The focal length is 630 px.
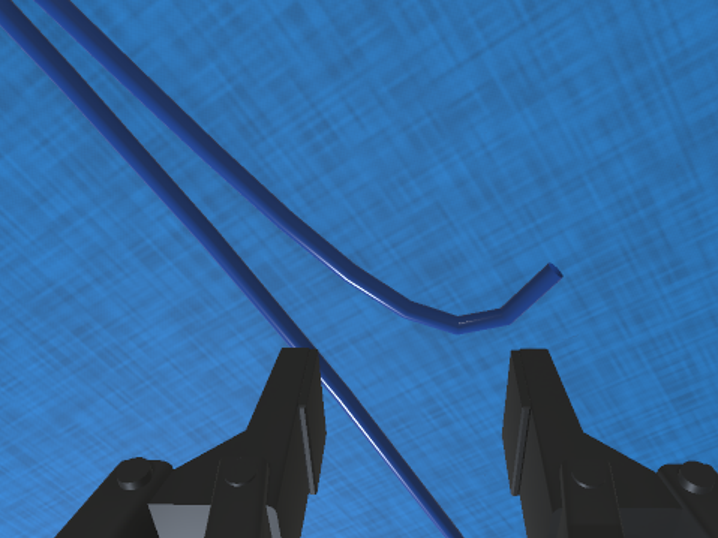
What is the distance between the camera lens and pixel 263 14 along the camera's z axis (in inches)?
6.57

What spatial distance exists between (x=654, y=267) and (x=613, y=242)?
0.017 meters

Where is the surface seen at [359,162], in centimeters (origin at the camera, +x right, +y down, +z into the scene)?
(0.0, -3.1, 18.6)

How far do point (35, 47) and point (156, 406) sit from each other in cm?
13.2

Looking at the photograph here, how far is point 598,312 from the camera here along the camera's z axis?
0.678ft

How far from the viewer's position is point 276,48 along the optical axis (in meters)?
0.171

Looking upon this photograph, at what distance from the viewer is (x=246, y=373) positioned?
232mm

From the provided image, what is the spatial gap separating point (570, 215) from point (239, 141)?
0.333 ft

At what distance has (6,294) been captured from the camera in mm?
221

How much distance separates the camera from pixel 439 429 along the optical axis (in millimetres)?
240

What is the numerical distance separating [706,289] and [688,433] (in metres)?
0.066

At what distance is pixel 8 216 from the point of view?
0.673 ft

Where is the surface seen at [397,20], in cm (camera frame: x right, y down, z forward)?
(1.0, -6.5, 16.4)

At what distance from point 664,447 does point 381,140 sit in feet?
0.538

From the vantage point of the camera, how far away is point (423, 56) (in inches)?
6.64

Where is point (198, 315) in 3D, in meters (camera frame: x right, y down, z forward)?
(-0.054, 0.016, 0.220)

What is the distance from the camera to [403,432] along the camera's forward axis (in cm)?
24.2
